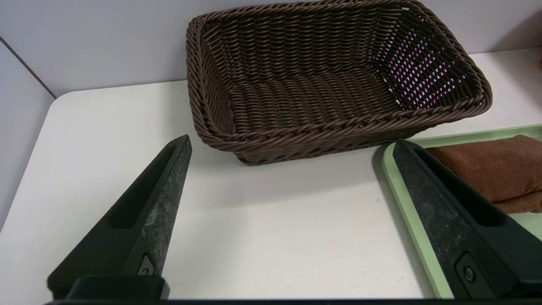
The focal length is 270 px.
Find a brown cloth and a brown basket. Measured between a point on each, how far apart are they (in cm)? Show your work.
Brown cloth: pixel (497, 165), depth ≈ 26.2 cm
Brown basket: pixel (324, 77), depth ≈ 40.2 cm
Gap in the image plane ≈ 18.7 cm
Depth gap = 40.2 − 26.2 = 14.0 cm
Straight-line distance = √(gap in the image plane² + depth gap²) = √(18.7² + 14.0²) = 23.4 cm
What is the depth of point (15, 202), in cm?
30.5
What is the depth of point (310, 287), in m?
0.259
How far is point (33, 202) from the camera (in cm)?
30.5
